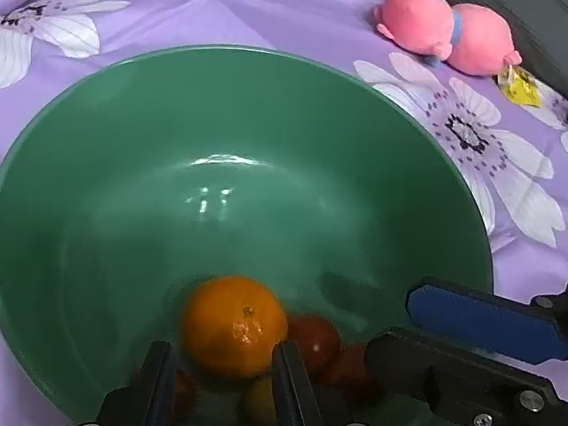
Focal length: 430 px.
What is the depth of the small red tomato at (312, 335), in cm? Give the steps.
Physical size: about 2.5 cm
Edges: (301, 315), (328, 363)
Size in the image = sqrt((328 - 301)^2 + (363 - 315)^2) = 55 px
Depth = focal length * physical size / size in the image = 430 * 2.5 / 55 = 19.5 cm
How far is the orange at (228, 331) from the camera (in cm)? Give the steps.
Physical size: about 4.2 cm
Edges: (208, 370), (256, 281)
Size in the image = sqrt((256 - 208)^2 + (370 - 281)^2) = 101 px
Depth = focal length * physical size / size in the image = 430 * 4.2 / 101 = 17.9 cm
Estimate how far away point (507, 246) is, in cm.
26.3
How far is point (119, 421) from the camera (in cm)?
8.5
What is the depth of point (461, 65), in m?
0.430
